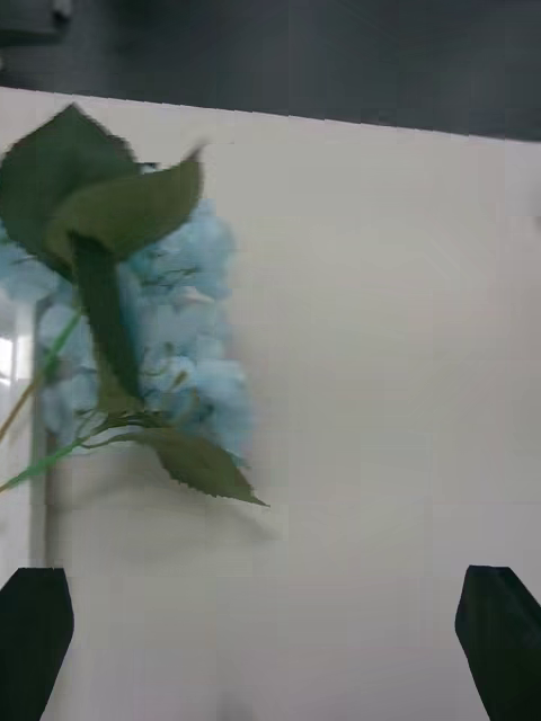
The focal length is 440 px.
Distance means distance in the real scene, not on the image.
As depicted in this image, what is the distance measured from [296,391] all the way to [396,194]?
11.65 inches

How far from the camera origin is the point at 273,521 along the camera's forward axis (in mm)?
335

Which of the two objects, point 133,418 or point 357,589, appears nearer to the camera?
point 133,418

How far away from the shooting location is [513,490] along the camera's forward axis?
0.406 meters

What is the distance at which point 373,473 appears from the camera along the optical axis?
373mm

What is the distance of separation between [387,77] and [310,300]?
2.083 metres

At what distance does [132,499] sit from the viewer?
31.3 centimetres

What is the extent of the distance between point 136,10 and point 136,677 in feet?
7.063

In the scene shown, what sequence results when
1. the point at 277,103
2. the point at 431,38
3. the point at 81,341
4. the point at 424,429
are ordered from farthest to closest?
1. the point at 431,38
2. the point at 277,103
3. the point at 424,429
4. the point at 81,341

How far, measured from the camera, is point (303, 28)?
197.4 centimetres

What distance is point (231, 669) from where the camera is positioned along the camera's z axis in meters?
0.289

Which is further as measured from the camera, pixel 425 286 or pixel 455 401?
pixel 425 286

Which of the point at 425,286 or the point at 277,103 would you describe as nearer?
the point at 425,286

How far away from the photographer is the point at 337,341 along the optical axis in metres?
0.417

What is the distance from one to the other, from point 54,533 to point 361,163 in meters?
0.495

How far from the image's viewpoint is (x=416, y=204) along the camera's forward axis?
52.9 centimetres

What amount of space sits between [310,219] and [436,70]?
226.6cm

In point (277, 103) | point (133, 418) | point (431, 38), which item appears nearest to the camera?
point (133, 418)

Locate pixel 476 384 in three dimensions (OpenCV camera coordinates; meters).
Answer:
(0.210, 0.024, 0.444)

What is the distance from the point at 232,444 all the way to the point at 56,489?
12.6 cm

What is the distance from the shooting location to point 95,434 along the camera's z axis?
0.988 feet

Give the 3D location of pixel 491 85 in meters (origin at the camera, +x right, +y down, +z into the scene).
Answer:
(1.158, -1.430, 2.262)

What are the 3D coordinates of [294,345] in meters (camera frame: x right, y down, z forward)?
(0.024, -0.014, 0.402)
